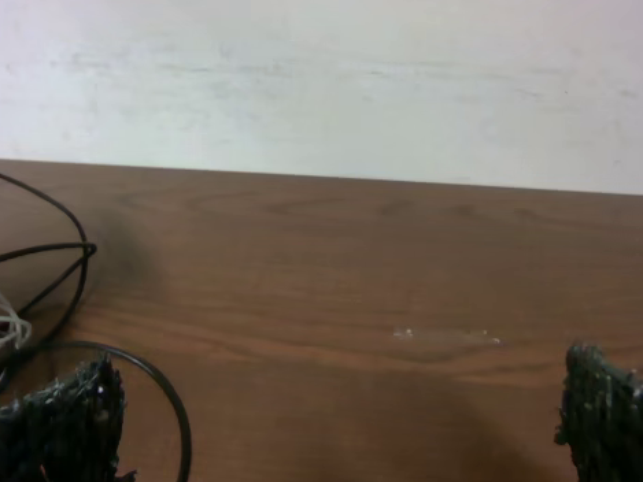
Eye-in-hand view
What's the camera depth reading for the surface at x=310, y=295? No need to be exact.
The surface at x=310, y=295 sits about 40cm away.
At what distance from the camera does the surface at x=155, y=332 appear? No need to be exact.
Looks like 36cm.
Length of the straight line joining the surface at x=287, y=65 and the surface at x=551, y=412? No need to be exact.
It comes to 47cm.
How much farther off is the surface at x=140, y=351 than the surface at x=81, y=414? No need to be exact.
Something like 26cm.
